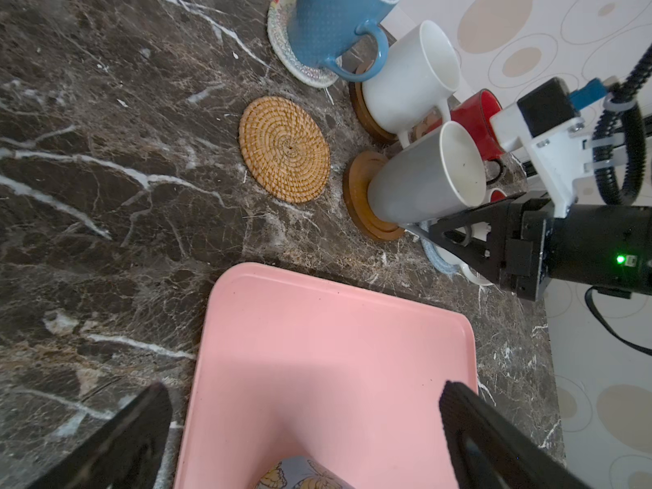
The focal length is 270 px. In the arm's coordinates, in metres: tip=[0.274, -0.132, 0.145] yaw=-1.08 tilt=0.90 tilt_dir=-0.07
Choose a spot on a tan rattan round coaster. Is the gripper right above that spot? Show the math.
Tan rattan round coaster: pixel (285, 151)
Where the gripper would land: (203, 362)
Gap right in the image ~ 0.066 m
Gap up in the image ~ 0.183 m
Image right, in the arm's axes = (cos(yaw), sin(yaw)) = (cos(-1.08), sin(-1.08)) = (0.471, -0.882)
Image up, in the arm's axes = (-sin(yaw), cos(yaw)) = (0.882, 0.471)
Move = gap right * image right + gap up * image up = 0.066 * (0.471, -0.882) + 0.183 * (0.882, 0.471) = (0.192, 0.028) m
Goal = tip + move = (0.274, -0.132) + (0.192, 0.028) = (0.466, -0.104) m
Length of the move = sqrt(0.192**2 + 0.028**2) = 0.194 m
Lined up (within 0.02 m)? 0.194 >= 0.02, so no
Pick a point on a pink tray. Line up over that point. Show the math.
Pink tray: pixel (326, 362)
Where the gripper would land: (203, 362)
Gap right in the image ~ 0.119 m
Gap up in the image ~ -0.009 m
Image right, in the arm's axes = (cos(yaw), sin(yaw)) = (cos(-1.08), sin(-1.08)) = (0.471, -0.882)
Image up, in the arm's axes = (-sin(yaw), cos(yaw)) = (0.882, 0.471)
Move = gap right * image right + gap up * image up = 0.119 * (0.471, -0.882) + (-0.009) * (0.882, 0.471) = (0.048, -0.109) m
Goal = tip + move = (0.274, -0.132) + (0.048, -0.109) = (0.322, -0.241) m
Length of the move = sqrt(0.048**2 + (-0.109)**2) = 0.119 m
Lined up to begin with (within 0.02 m)? 0.119 >= 0.02, so no
